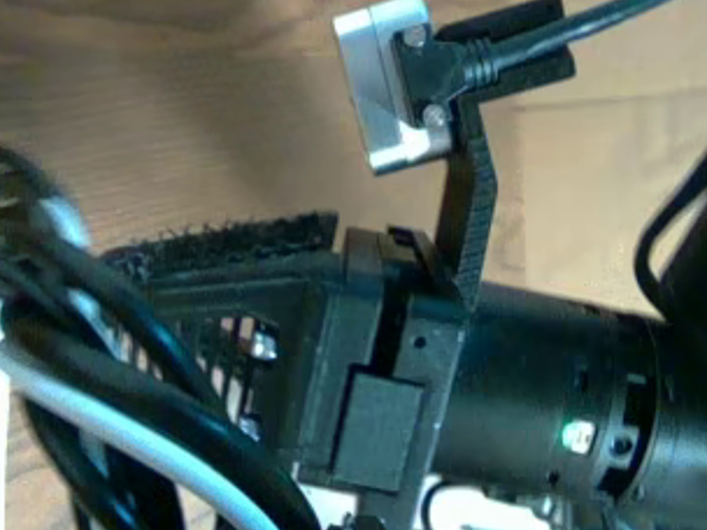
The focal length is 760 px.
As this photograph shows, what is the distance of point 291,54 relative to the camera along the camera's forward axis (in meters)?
0.490

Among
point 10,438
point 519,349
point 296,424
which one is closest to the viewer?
point 296,424

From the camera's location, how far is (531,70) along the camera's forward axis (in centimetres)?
18.2

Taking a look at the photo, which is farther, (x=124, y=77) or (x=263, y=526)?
(x=124, y=77)

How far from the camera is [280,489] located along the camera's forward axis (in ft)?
0.271

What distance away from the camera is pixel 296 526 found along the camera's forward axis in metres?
0.081

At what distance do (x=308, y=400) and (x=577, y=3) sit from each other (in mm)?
770

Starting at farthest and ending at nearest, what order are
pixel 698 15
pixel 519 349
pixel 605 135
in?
pixel 605 135 → pixel 698 15 → pixel 519 349

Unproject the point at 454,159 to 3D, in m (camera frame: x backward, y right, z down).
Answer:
(-0.178, 0.023, -0.024)

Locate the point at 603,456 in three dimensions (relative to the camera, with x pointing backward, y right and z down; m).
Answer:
(-0.187, 0.061, 0.047)

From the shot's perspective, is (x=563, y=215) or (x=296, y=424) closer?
(x=296, y=424)

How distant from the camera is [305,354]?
0.519 ft

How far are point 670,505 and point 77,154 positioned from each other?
27.6 centimetres

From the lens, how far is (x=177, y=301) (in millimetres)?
156

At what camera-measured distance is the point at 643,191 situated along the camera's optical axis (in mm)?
838

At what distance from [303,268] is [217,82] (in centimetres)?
29.2

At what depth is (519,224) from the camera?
89.7 centimetres

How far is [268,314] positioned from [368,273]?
23 mm

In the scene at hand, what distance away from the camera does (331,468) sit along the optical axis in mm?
163

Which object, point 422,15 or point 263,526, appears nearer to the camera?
point 263,526

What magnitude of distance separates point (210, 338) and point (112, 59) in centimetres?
24.0

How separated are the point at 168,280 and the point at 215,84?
289 millimetres

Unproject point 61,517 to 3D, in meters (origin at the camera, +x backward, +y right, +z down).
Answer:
(-0.331, -0.133, 0.115)
